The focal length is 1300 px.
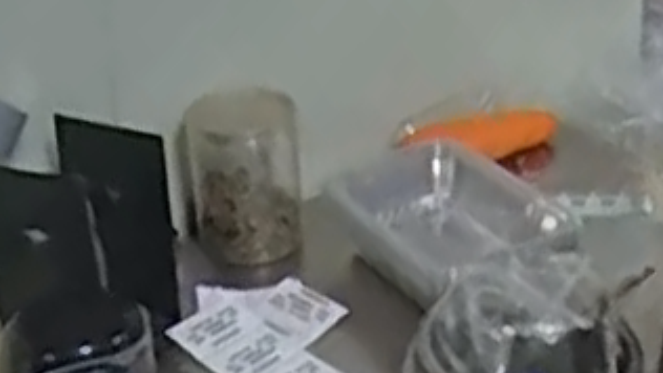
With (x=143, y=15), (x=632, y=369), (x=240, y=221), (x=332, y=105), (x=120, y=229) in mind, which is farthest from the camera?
(x=332, y=105)

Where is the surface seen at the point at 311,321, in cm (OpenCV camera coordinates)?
(-1.5, 9.8, 94.4)

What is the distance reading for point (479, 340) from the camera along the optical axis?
779mm

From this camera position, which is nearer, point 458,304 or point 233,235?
point 458,304

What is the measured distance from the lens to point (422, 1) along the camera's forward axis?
1491 mm

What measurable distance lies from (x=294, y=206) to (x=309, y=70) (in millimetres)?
449

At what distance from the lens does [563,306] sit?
763 millimetres

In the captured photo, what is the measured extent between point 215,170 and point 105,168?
12.2 cm

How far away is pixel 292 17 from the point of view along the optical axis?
4.543 ft

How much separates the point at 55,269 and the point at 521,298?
12.63 inches

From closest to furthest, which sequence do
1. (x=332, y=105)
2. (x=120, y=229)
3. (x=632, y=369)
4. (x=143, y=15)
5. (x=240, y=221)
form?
(x=632, y=369) → (x=120, y=229) → (x=240, y=221) → (x=143, y=15) → (x=332, y=105)

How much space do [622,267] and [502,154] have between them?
222 millimetres

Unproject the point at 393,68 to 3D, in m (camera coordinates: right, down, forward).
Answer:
(0.072, -0.138, 1.520)

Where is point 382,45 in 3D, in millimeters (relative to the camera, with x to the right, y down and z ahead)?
(58, -162, 1492)

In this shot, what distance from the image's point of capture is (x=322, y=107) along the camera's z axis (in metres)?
1.515

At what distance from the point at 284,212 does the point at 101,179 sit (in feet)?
0.518

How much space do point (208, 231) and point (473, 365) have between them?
300mm

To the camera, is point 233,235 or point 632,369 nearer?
point 632,369

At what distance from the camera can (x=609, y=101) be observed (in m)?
1.270

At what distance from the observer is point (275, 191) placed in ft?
3.463

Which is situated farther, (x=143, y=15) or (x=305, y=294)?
(x=143, y=15)

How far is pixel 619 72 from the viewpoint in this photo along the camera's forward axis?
1266mm

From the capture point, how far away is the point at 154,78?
126.5 centimetres
